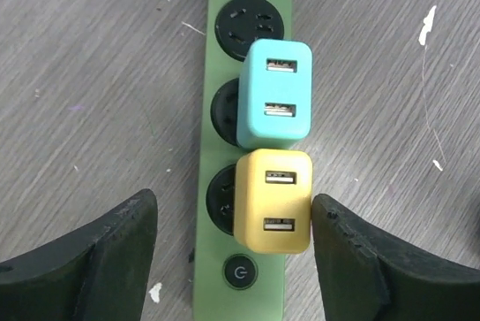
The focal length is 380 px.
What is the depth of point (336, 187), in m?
0.227
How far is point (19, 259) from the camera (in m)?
0.082
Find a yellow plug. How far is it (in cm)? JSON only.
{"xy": [273, 170], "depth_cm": 14.7}
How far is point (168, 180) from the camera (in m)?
0.216
